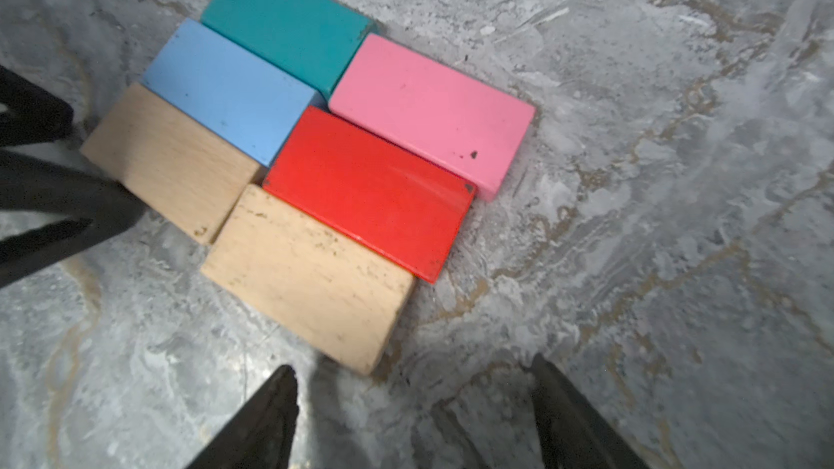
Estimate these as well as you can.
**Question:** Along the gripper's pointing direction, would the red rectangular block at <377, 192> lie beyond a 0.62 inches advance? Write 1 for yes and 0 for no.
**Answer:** 1

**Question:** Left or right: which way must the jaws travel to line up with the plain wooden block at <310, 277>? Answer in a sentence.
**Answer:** To line up with the plain wooden block at <310, 277>, the gripper must shift left.

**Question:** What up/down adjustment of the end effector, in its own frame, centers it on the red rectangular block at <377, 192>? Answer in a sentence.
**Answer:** The up/down offset of the red rectangular block at <377, 192> from the tool axis, in the gripper's frame, is 1.7 inches up.

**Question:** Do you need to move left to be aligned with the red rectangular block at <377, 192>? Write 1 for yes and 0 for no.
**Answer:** 1

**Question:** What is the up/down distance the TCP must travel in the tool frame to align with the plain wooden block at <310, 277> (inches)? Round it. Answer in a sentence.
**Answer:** The end-effector-frame vertical offset from the gripper line to the plain wooden block at <310, 277> comes out to 1 inch up.

